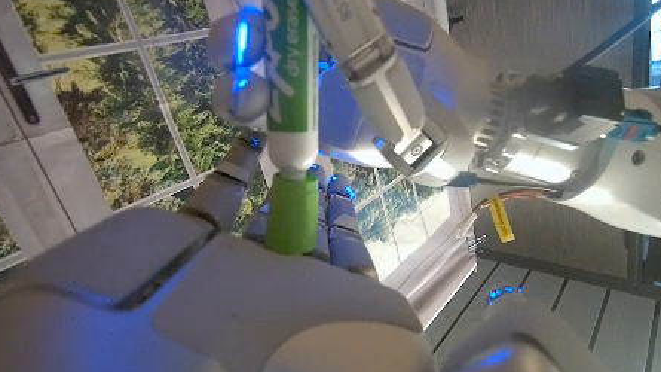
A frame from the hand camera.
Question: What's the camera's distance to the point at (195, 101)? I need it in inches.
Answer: 21.8

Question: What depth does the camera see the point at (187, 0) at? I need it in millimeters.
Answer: 484

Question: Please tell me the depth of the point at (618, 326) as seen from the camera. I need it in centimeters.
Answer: 163.1

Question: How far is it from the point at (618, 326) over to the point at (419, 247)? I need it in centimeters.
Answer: 142.8

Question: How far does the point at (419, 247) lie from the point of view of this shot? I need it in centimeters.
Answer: 100.6

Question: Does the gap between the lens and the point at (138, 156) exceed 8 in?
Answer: Yep

